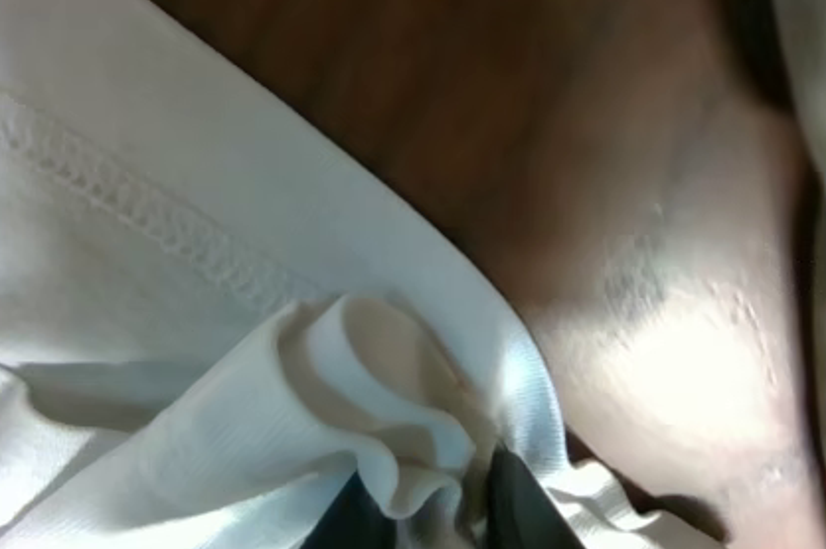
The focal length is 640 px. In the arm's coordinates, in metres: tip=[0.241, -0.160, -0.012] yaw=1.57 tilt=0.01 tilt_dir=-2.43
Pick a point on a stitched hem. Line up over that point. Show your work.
Stitched hem: pixel (24, 129)
Going straight down, the gripper lands at: (437, 506)
Error right in the image ≈ -0.050 m
Error up in the image ≈ 0.054 m
Image right, in the arm's axes = (cos(yaw), sin(yaw)) = (cos(1.57), sin(1.57)) = (0.001, 1.000)
Image up, in the arm's axes = (-sin(yaw), cos(yaw)) = (-1.000, 0.001)
Move = error right × image right + error up × image up = -0.050 × (0.001, 1.000) + 0.054 × (-1.000, 0.001) = (-0.054, -0.050) m
Target = tip + move = (0.241, -0.160) + (-0.054, -0.050) = (0.187, -0.210) m
Distance to move = √((-0.054)² + (-0.050)²) = 0.074 m
Already lined up (within 0.02 m)? 0.074 ≥ 0.02, so no
